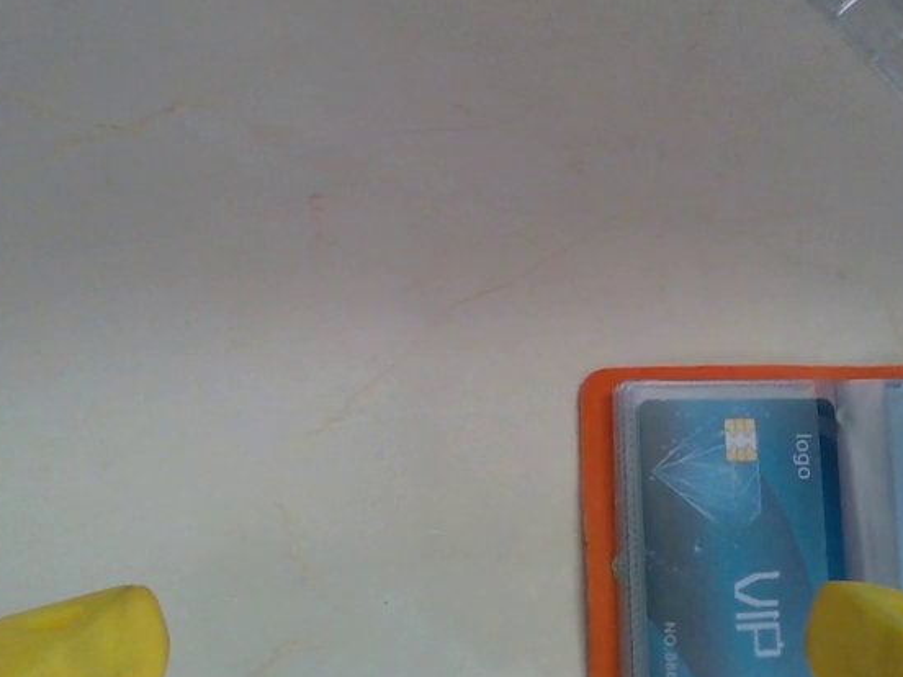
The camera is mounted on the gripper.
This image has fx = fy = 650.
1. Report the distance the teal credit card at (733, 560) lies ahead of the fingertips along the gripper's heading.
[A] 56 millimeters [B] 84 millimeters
[A]
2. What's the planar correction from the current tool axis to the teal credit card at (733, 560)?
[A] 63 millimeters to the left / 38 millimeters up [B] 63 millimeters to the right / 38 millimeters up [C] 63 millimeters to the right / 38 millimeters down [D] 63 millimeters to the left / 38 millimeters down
[C]
